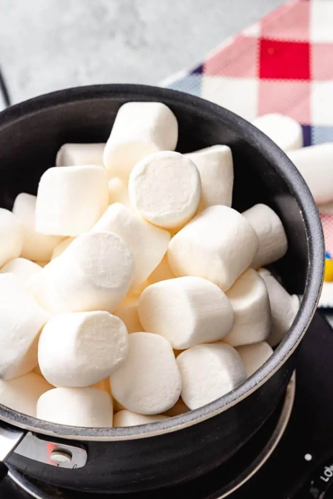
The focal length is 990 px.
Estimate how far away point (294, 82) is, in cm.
44.4
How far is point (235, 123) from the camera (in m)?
0.341
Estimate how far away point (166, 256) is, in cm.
33.8
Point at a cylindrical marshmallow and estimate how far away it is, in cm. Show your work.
Location: (86, 275)
Endpoints: (37, 299), (131, 252)
Apparent size = √((131 - 37)² + (299 - 252)²) = 105 px
True size ≈ 3.3 cm
Depth = focal length · true size / apparent size = 990 · 3.3 / 105 = 31.1 cm
